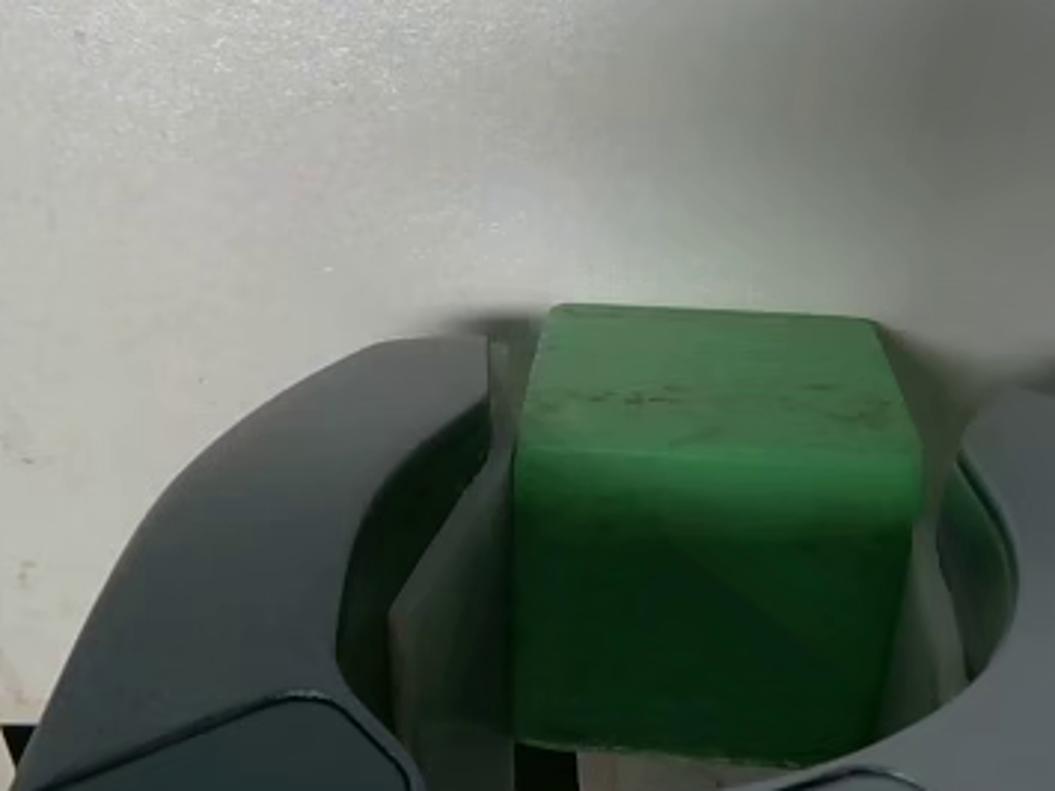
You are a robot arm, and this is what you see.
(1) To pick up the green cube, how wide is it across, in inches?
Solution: 1.4 inches
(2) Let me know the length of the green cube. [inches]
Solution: 2.0 inches
